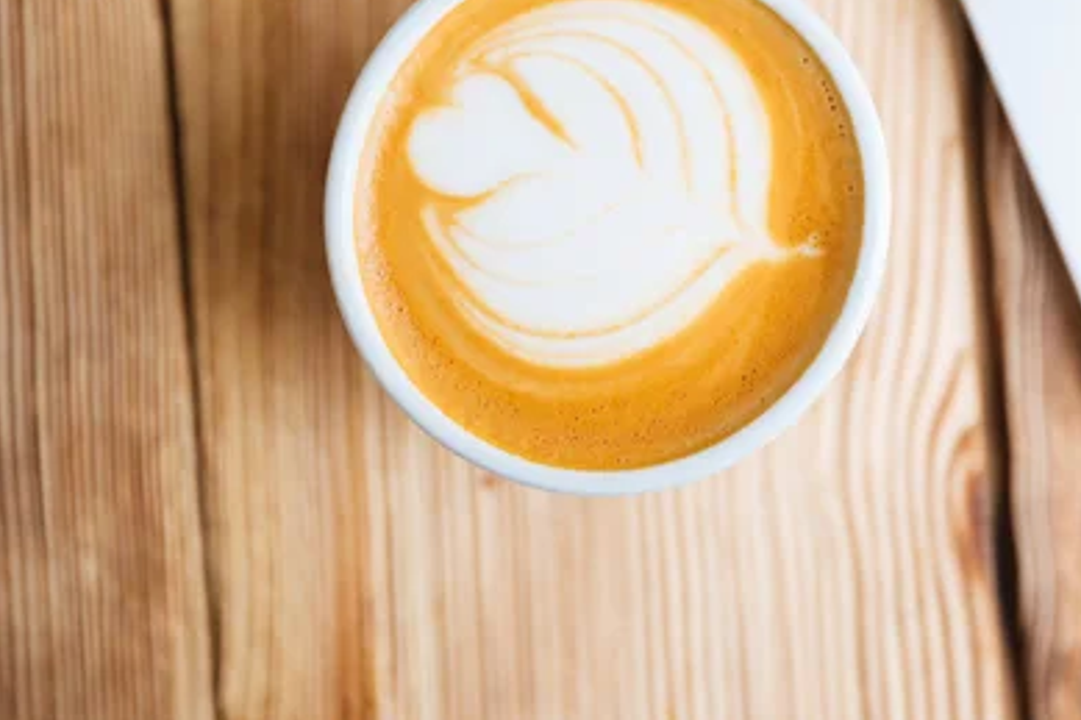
the milk foam at pixel (596, 179) breadth:
6 cm
